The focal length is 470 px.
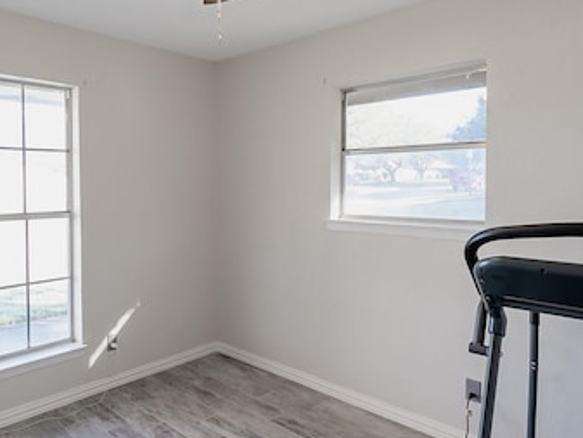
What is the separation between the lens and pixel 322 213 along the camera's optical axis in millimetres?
3339

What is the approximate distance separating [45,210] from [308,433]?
2129 mm

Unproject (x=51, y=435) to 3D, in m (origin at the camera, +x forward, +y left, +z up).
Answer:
(2.56, 1.39, -1.24)

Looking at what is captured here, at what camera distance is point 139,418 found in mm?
2834

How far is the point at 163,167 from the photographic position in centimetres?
348

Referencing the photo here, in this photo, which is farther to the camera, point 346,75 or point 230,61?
point 230,61

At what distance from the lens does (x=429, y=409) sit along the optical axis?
298 cm

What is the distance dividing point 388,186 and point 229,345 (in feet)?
6.20

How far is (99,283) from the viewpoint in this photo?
3096mm

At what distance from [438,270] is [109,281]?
212cm

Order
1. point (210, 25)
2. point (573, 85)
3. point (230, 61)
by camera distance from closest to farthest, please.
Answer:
point (573, 85), point (210, 25), point (230, 61)

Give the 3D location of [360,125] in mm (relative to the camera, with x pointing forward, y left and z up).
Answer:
(3239, -429, 633)

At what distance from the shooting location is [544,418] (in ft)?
8.68

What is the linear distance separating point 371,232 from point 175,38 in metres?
1.89

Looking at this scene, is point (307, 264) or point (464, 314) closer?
point (464, 314)

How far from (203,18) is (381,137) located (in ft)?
4.49

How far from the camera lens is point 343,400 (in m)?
3.29

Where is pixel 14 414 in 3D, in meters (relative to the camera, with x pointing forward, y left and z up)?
(2.65, 1.68, -1.19)

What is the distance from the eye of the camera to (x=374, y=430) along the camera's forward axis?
9.68 feet

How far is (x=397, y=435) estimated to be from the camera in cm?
291

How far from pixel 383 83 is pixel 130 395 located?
2.66 meters

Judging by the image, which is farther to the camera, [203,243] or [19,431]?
[203,243]

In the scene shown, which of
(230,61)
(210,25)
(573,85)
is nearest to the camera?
(573,85)
